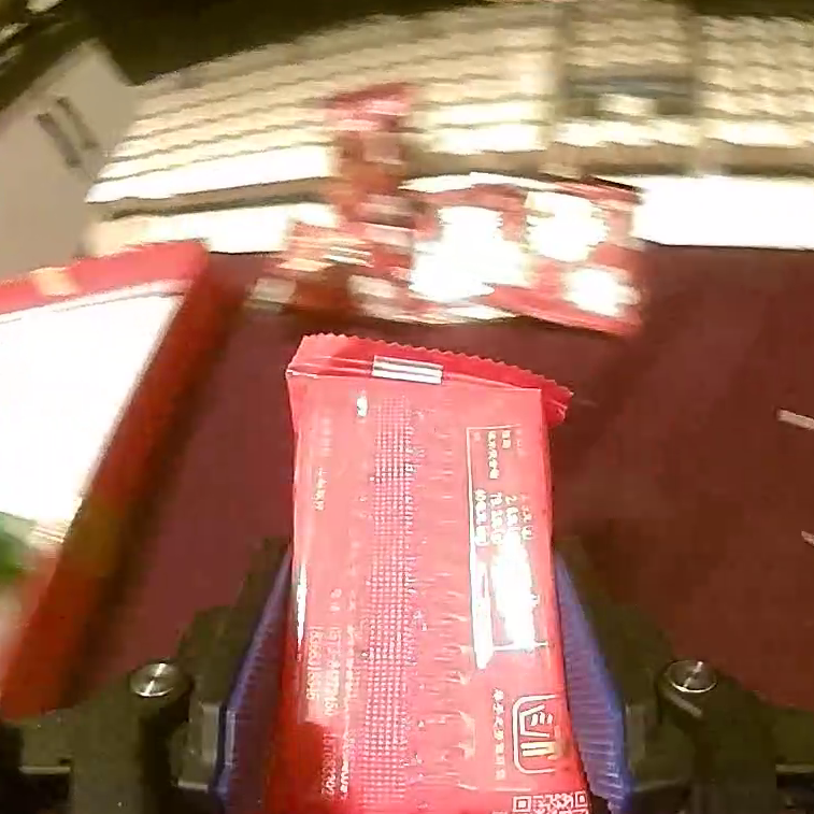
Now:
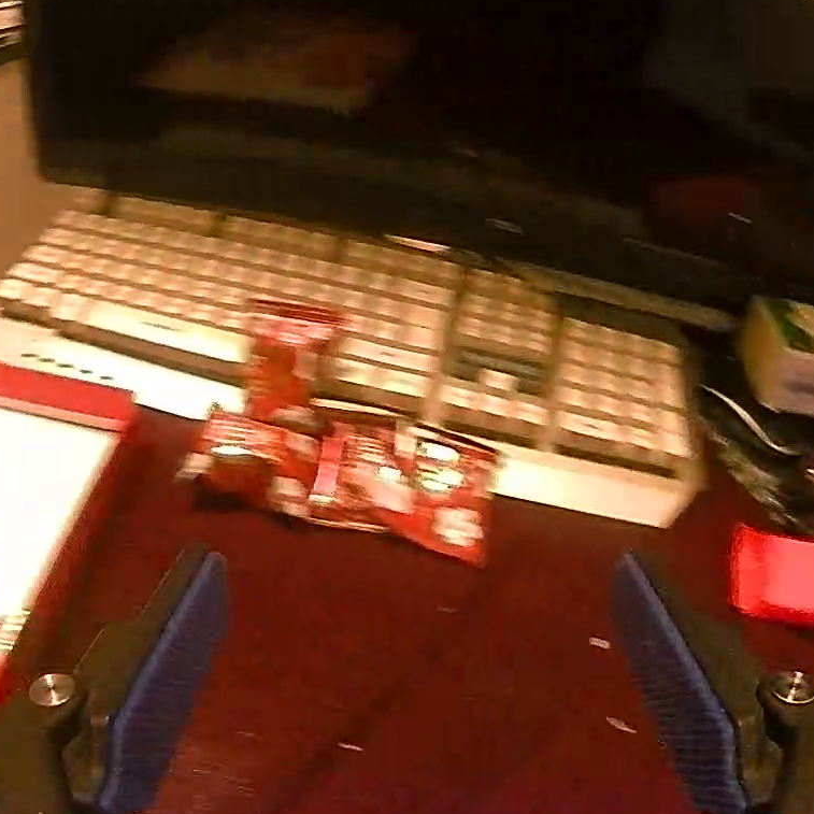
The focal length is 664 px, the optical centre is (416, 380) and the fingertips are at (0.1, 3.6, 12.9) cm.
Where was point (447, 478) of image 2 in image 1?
[579, 235]
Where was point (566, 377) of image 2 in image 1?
[709, 81]
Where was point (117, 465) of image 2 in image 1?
[188, 318]
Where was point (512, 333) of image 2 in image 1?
[634, 51]
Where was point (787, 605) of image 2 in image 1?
out of view
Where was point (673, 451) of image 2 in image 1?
out of view
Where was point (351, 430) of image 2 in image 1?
[450, 206]
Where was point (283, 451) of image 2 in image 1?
[369, 249]
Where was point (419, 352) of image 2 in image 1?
[525, 100]
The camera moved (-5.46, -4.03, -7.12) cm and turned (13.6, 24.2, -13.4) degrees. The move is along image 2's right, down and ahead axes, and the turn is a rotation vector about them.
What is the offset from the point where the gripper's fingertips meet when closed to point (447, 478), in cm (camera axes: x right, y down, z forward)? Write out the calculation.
Match in image 1: (579, 235)
Lens distortion: small
Without the rotation = (579, 235) rotated by (-13.6, -24.2, 13.4) degrees = (305, 404)
Shift in x = 305 - 447 = -142 px
Pixels from centre = 305 - 416 = -111 px
Depth = (focal length * move right - pixels from centre * move ahead) / shift = (664 * (-5.46) - (-111) * (-7.12)) / (-142) = (-3625.44 - 790.32) / (-142) = -4415.76 / (-142) = 31.1 cm
Right of the camera = (x - centre x) * depth / focal length = (447 - 416) * 31.1 / 664 = 1.5 cm
Down from the camera = (y - centre y) * depth / focal length = (478 - 380) * 31.1 / 664 = 4.6 cm
Offset = (right, down, depth) - fingertips = (1.5, 4.6, 31.1) - (0.1, 3.6, 12.9) = (1.4, 1.0, 18.2) cm
Would the fingertips close on that exact spot? no
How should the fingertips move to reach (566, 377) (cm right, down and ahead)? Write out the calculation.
Match in image 1: (709, 81)
Lens distortion: too large to triangulate
Depth by eye ≈ 36.6 cm
Right of the camera = (x - centre x) * depth / focal length = (566 - 416) * 36.6 / 664 = 8.3 cm
Down from the camera = (y - centre y) * depth / focal length = (377 - 380) * 36.6 / 664 = -0.2 cm
Offset = (right, down, depth) - fingertips = (8.3, -0.2, 36.6) - (0.1, 3.6, 12.9) = (8.2, -3.8, 23.7) cm
Would the fingertips close on that exact spot? no
